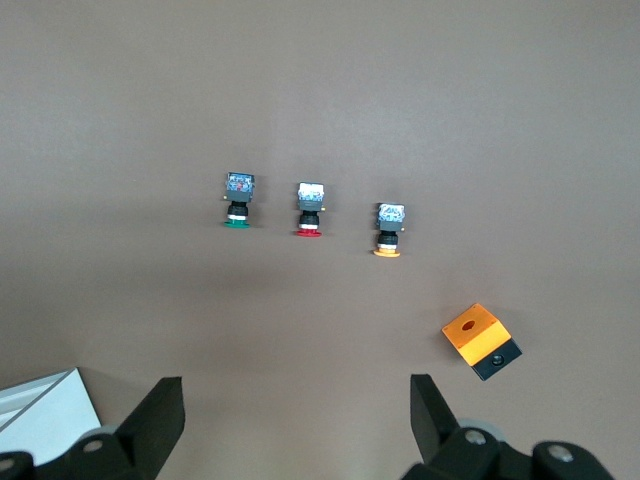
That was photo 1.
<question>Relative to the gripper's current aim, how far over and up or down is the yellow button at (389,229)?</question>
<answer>Right: 0.112 m, up: 0.031 m.</answer>
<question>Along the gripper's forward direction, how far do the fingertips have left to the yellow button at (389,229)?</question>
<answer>0.401 m.</answer>
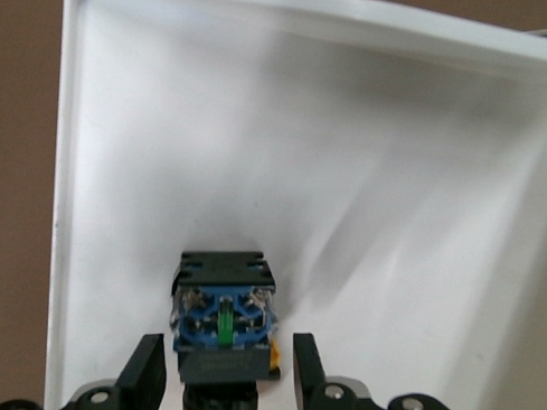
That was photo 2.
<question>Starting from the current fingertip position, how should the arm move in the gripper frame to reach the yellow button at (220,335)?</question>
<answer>Left: 0.002 m, up: 0.011 m, back: 0.008 m.</answer>
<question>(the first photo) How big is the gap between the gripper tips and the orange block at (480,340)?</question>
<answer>0.449 m.</answer>
